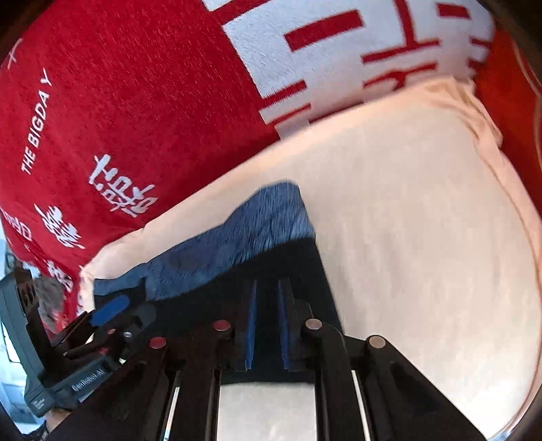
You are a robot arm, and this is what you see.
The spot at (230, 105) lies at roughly 8.1 inches from the camera.
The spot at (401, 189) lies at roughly 7.3 inches from the camera.
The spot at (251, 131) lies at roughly 9.7 inches from the camera.
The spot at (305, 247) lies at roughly 7.5 inches from the camera.
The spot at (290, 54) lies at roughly 6.1 inches from the camera.
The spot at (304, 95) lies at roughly 8.1 inches from the camera.
